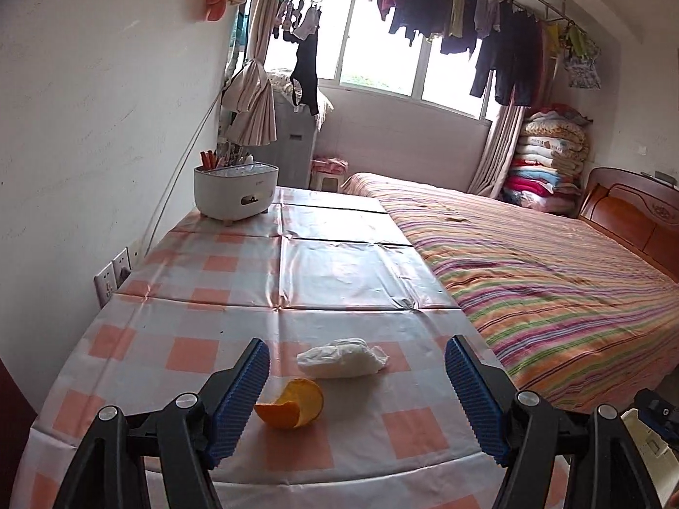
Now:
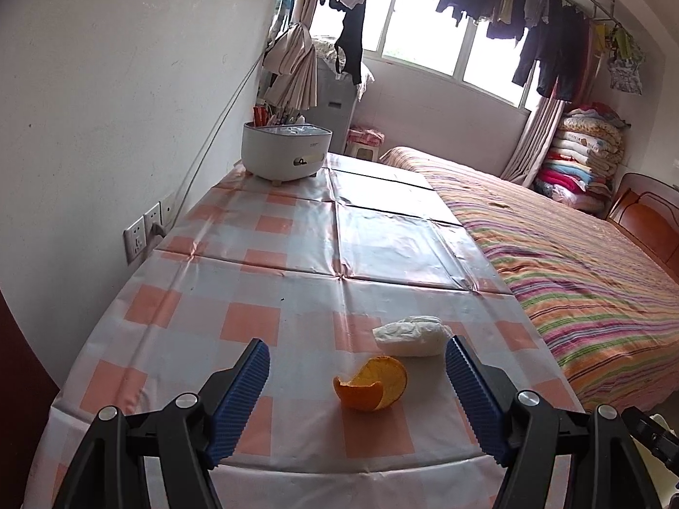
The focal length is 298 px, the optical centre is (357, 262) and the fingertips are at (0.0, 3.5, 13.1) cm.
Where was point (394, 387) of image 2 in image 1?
[311, 407]
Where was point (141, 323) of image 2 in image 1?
[102, 358]
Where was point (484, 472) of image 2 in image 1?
[411, 488]
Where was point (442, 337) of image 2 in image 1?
[365, 358]
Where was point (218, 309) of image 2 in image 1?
[166, 343]
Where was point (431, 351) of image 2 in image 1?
[356, 372]
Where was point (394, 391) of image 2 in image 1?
[311, 411]
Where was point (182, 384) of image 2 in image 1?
[133, 407]
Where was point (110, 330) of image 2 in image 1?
[76, 364]
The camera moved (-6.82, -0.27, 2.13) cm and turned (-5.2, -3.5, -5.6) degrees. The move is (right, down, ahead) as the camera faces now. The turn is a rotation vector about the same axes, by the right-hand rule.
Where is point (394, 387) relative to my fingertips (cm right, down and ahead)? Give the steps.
In image 1: (311, 407)
Lens distortion: too large to triangulate
Depth by eye ≈ 23.4 cm
Right of the camera ≈ 3.1 cm
Down from the camera ≈ 10.5 cm
Offset = (right, down, depth) - fingertips = (3.1, 10.5, 23.4) - (0.0, 3.5, 13.1) = (3.1, 7.0, 10.3) cm
Between the fingers? no
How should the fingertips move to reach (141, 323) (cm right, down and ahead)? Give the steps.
In image 1: (102, 358)
Lens distortion: too large to triangulate
Depth by eye ≈ 23.5 cm
Right of the camera ≈ -21.5 cm
Down from the camera ≈ 6.1 cm
Offset = (right, down, depth) - fingertips = (-21.5, 6.1, 23.5) - (0.0, 3.5, 13.1) = (-21.5, 2.6, 10.4) cm
Between the fingers? no
